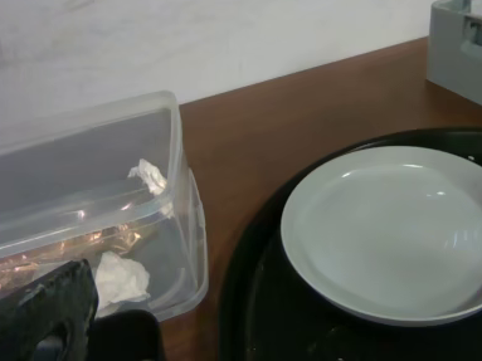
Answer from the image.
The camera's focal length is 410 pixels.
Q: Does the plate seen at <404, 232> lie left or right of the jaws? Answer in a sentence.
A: The plate seen at <404, 232> lies to the gripper's right.
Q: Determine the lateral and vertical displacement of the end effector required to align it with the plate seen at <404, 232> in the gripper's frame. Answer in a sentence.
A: To center the plate seen at <404, 232> on the tool axis, the gripper moves 8.8 centimetres right and 14.5 centimetres down.
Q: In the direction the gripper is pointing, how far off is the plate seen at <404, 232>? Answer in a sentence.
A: For the fingertips to be even with the plate seen at <404, 232>, the arm must advance 19.4 centimetres.
